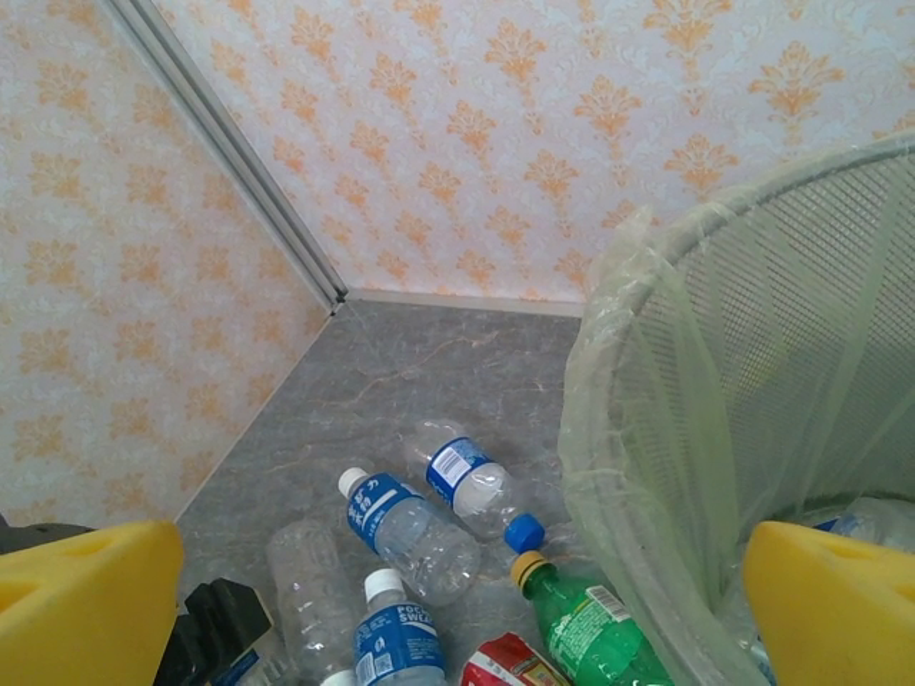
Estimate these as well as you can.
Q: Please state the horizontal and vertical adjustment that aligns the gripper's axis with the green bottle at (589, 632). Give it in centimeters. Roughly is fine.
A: right: 8 cm and down: 25 cm
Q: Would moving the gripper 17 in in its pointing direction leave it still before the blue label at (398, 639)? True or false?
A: false
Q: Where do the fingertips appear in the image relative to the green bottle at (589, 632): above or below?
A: above
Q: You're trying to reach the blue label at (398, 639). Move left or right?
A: left
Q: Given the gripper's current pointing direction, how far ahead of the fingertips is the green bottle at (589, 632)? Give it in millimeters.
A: 169 mm
